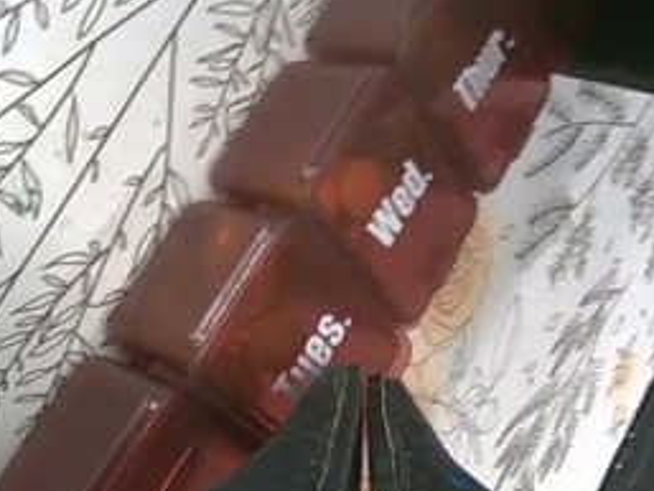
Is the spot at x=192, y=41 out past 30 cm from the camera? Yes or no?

no

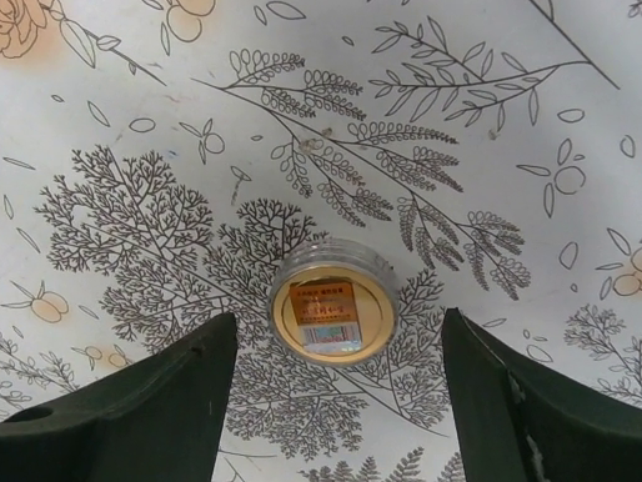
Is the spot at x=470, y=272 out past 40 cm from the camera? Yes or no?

no

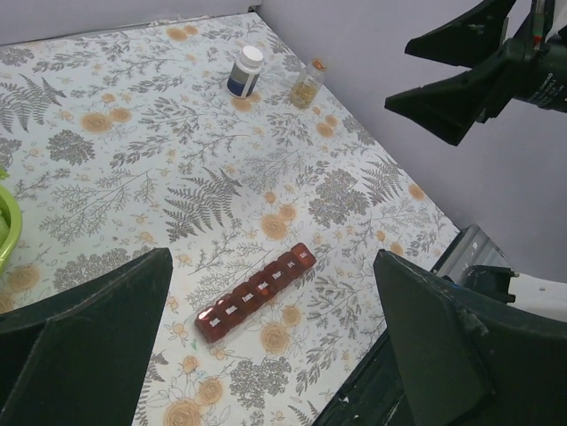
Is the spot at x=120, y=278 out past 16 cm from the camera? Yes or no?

no

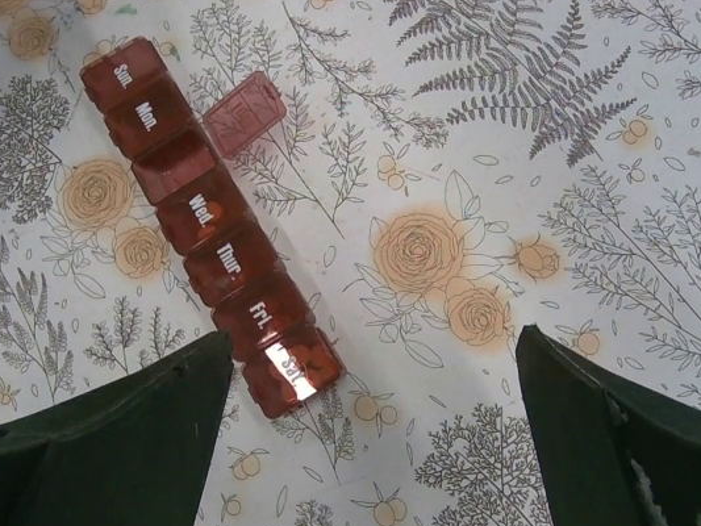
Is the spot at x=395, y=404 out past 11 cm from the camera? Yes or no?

yes

